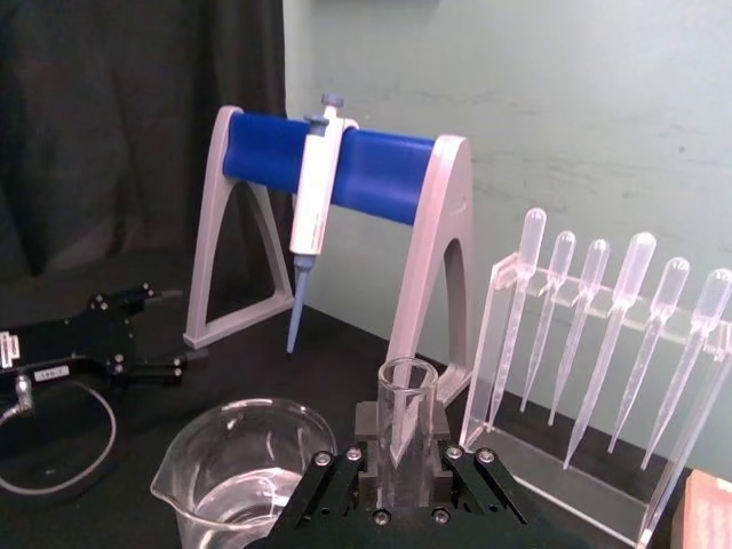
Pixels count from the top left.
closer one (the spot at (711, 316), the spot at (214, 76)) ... the spot at (711, 316)
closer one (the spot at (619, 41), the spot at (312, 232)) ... the spot at (312, 232)
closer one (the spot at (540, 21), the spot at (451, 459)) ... the spot at (451, 459)
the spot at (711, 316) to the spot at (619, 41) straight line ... 45.7 centimetres
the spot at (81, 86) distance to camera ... 65.2 centimetres
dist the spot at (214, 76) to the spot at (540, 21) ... 52.7 centimetres
